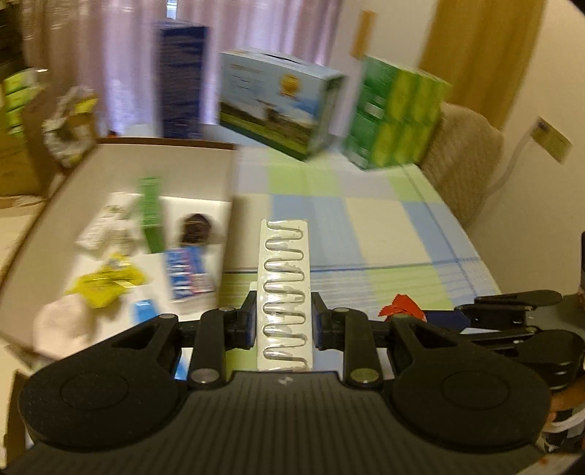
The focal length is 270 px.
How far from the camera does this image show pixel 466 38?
525 mm

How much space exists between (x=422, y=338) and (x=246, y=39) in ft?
5.09

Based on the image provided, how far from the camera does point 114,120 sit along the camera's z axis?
4.260 ft

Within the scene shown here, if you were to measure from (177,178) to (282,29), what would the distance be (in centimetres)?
120.1

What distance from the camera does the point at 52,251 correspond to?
0.26 m

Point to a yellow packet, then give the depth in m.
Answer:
(106, 282), 0.292 m

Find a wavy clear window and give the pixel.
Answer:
(283, 288)

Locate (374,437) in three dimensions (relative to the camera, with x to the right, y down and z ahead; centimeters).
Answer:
(1.7, 4.0, 4.0)

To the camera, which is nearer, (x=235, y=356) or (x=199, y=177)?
(x=235, y=356)

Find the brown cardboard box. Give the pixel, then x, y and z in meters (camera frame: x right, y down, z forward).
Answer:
(154, 153), at (-0.211, -0.123, 0.386)

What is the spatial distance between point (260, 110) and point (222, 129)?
13.1 cm

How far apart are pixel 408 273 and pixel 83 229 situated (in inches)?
21.40

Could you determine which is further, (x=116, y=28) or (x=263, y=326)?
(x=116, y=28)

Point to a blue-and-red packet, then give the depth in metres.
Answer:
[188, 272], 0.322 metres

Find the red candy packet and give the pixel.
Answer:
[401, 310]

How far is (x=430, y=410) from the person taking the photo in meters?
0.04

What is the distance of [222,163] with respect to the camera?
411 millimetres

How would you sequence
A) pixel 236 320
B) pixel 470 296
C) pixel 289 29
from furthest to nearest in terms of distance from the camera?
pixel 289 29 → pixel 470 296 → pixel 236 320

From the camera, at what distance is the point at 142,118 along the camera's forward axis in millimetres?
1354

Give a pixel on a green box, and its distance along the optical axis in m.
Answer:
(152, 216), 0.342 m

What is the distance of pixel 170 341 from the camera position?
0.264ft

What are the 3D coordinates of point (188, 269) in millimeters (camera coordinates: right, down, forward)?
(-124, 49, 326)

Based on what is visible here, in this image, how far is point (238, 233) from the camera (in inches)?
16.87
